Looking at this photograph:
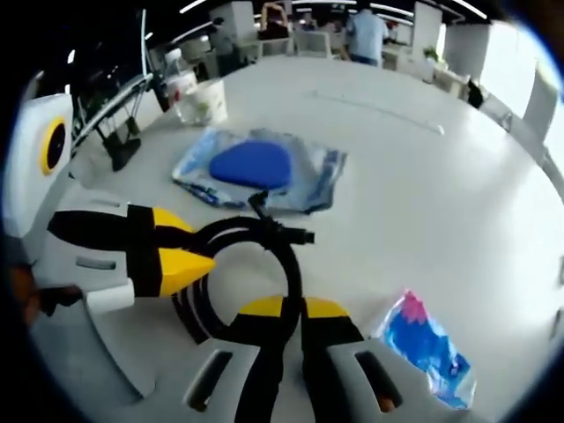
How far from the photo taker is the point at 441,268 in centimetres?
13.5

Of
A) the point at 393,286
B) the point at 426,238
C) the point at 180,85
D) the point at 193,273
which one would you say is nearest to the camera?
the point at 193,273

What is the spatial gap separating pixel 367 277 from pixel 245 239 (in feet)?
0.346

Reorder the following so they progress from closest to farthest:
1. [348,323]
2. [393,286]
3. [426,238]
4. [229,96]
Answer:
1. [348,323]
2. [393,286]
3. [426,238]
4. [229,96]

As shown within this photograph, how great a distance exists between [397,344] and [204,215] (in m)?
0.221

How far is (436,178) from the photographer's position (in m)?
0.199

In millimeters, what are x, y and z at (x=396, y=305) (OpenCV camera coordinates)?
(76, 66, 108)

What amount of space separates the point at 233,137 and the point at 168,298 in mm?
227

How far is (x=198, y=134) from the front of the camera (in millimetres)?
291

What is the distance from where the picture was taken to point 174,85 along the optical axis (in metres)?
0.238

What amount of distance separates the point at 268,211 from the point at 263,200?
33 mm

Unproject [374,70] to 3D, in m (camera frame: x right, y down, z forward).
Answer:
(0.341, -0.590, 0.535)

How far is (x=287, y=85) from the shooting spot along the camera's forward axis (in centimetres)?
40.4

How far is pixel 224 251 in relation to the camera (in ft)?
0.537

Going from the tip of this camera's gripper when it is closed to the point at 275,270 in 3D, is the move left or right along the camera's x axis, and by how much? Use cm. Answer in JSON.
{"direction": "left", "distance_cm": 2.4}

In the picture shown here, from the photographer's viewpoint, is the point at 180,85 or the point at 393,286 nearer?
the point at 393,286

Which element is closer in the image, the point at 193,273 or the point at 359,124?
the point at 193,273

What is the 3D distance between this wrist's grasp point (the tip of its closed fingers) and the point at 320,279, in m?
0.022

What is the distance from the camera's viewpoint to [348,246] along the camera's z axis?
0.159m

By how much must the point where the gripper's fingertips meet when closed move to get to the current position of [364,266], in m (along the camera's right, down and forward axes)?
(0.052, -0.011, 0.020)

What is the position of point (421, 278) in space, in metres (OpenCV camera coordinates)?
(0.121, 0.059, 0.134)

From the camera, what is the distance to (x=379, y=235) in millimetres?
162

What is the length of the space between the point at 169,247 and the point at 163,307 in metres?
0.071

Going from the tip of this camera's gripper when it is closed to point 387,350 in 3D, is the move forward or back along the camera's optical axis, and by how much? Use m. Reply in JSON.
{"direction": "back", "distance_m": 0.080}

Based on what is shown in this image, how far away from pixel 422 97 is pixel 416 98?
56mm

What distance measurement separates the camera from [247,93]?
1.276 ft
